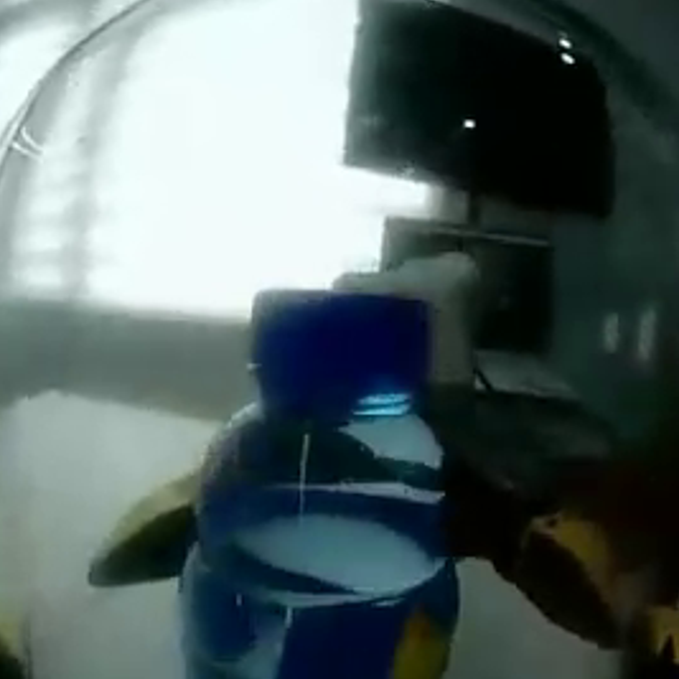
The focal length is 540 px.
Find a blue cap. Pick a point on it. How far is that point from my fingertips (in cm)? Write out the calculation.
Where the fingertips would meet: pixel (315, 604), depth ~ 12.4 cm
Blue cap: pixel (326, 349), depth ~ 10.3 cm
Ahead = object depth - fingertip depth = 10.3 - 12.4 = -2.1 cm
Right of the fingertips ~ 0.3 cm
Down from the fingertips ~ -5.9 cm
Straight-line distance = sqrt(ahead**2 + right**2 + down**2) = sqrt((-2.1)**2 + 0.3**2 + (-5.9)**2) = 6.3 cm
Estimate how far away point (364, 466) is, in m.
0.101
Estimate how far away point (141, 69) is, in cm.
136.1
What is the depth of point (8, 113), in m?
1.492
